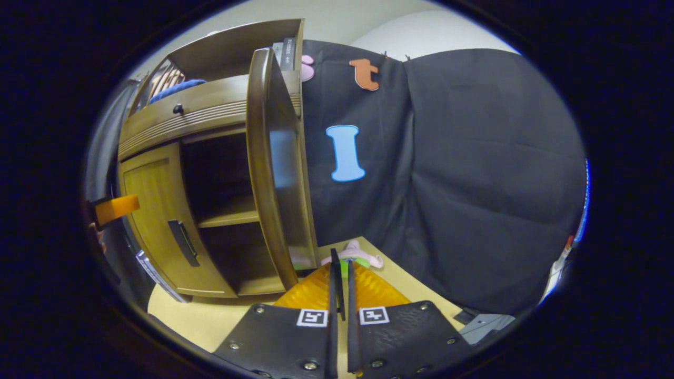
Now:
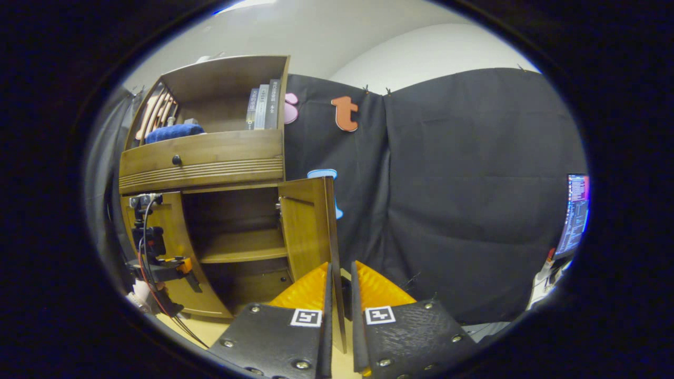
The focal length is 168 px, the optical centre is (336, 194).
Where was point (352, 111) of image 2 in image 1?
[372, 72]
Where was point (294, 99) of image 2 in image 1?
[309, 60]
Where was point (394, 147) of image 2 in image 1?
[418, 109]
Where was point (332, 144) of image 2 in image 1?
[352, 101]
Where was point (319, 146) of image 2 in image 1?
[339, 102]
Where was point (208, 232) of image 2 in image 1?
[214, 196]
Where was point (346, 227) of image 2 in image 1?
[368, 188]
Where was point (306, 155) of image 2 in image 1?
[324, 111]
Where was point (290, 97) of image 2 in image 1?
[306, 58]
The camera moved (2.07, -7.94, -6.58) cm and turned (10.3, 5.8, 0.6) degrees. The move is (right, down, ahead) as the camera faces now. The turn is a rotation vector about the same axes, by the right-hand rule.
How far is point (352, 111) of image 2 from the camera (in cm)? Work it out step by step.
In image 1: (372, 72)
Lens distortion: too large to triangulate
Depth by eye: about 95.0 cm
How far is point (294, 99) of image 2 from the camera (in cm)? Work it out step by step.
In image 1: (309, 60)
Lens distortion: too large to triangulate
Depth by eye: about 74.8 cm
